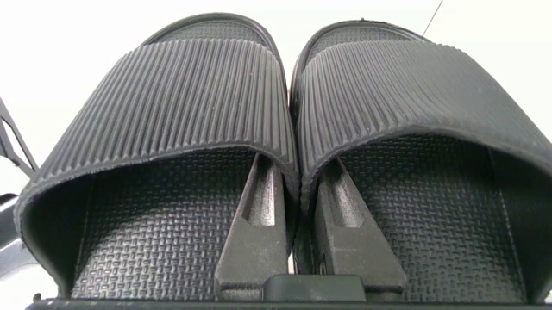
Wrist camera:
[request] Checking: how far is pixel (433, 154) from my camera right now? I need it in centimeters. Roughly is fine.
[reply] 12 centimeters
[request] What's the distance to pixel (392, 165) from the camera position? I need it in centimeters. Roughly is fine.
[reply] 11 centimeters
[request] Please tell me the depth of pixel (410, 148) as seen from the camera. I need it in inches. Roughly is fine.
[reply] 5 inches
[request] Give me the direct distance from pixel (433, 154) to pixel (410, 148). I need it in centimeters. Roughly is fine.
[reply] 1 centimeter
